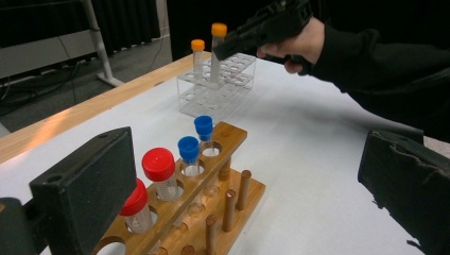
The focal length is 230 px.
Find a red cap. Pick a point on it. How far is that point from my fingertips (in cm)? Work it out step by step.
Where the fingertips would meet: at (244, 143), depth ~ 11.4 cm
Red cap: at (158, 162), depth ~ 14.9 cm
Forward = object depth - fingertip depth = 14.9 - 11.4 = 3.5 cm
Right of the fingertips ~ -5.3 cm
Down from the fingertips ~ 1.5 cm
Straight-line distance = sqrt(forward**2 + right**2 + down**2) = sqrt(3.5**2 + (-5.3)**2 + 1.5**2) = 6.5 cm
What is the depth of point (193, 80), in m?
0.38
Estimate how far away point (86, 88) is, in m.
1.73
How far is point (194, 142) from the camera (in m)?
0.18
